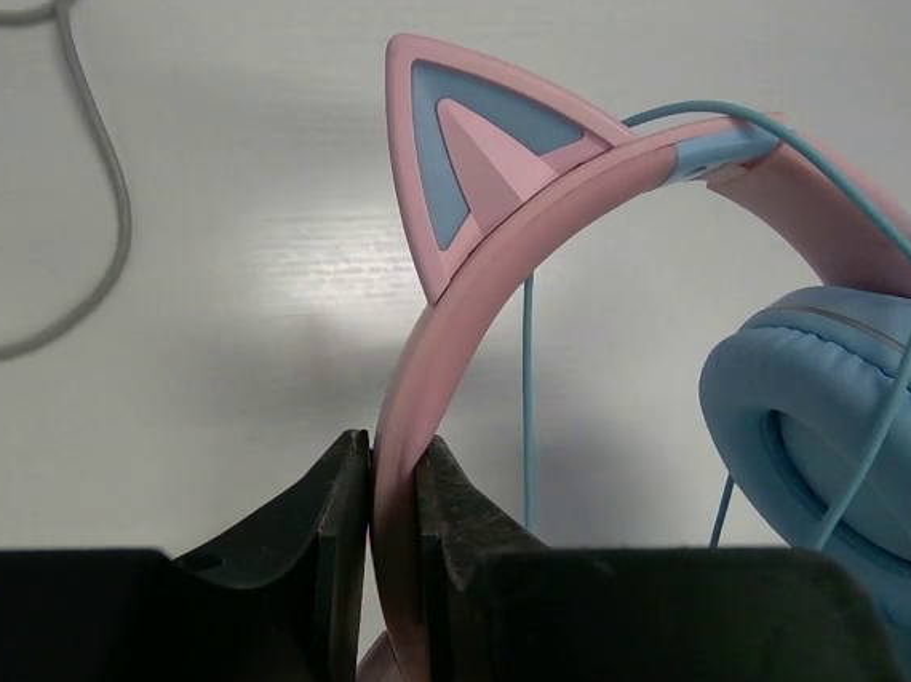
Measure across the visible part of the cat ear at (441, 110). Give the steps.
Real size ≈ 4.0 cm
Edge pixels: (388, 46), (520, 204)
Apparent size = √((520 − 388)² + (204 − 46)²) = 206 px
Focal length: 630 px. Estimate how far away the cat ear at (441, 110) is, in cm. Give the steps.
Depth = focal length × real size / apparent size = 630 × 4.0 / 206 = 12.2 cm
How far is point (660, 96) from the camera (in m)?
0.28
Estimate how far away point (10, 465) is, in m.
0.20
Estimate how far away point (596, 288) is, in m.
0.26
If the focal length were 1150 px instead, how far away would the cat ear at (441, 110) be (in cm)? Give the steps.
Depth = focal length × real size / apparent size = 1150 × 4.0 / 206 = 22.3 cm
